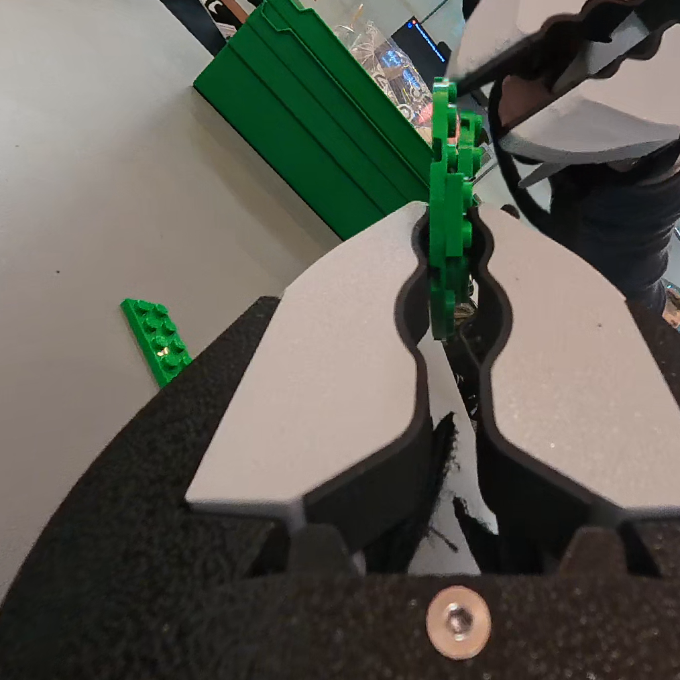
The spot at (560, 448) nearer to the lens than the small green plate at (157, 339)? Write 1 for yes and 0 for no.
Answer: 1
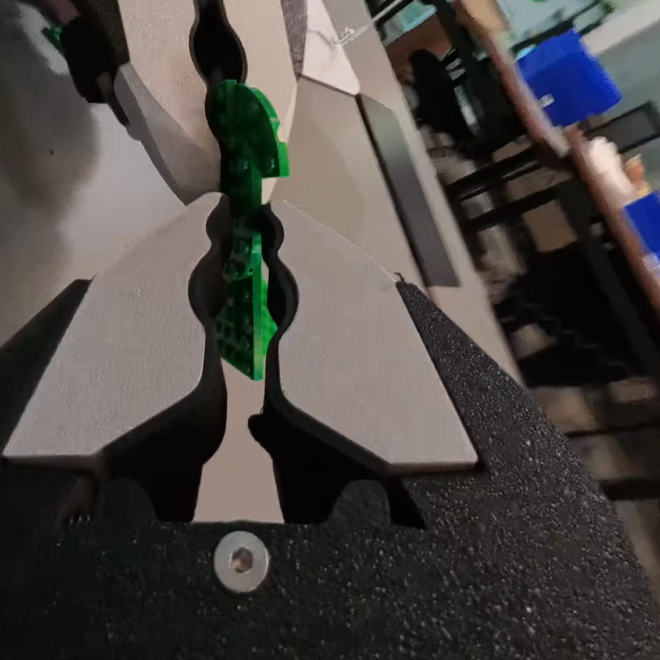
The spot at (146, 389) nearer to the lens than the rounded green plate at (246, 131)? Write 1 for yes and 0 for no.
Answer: 1
